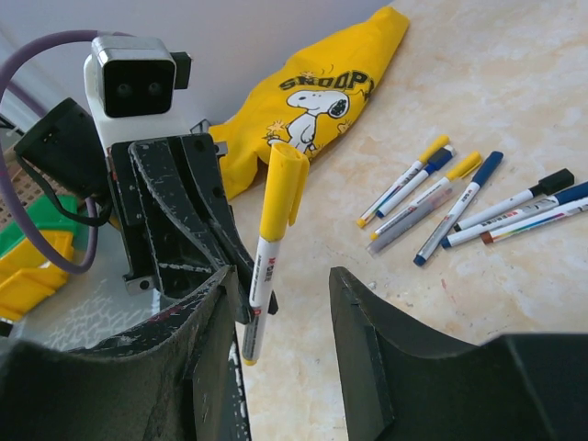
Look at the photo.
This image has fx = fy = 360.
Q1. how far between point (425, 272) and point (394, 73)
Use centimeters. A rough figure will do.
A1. Roughly 34 centimeters.

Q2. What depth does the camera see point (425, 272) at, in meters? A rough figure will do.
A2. The camera is 0.34 meters from point (425, 272).

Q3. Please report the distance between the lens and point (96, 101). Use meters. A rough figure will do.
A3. 0.22 meters.

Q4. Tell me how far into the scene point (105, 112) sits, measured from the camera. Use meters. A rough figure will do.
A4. Maybe 0.21 meters.

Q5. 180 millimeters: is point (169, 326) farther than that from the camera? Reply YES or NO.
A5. NO

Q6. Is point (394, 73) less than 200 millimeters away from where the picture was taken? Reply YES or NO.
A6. NO

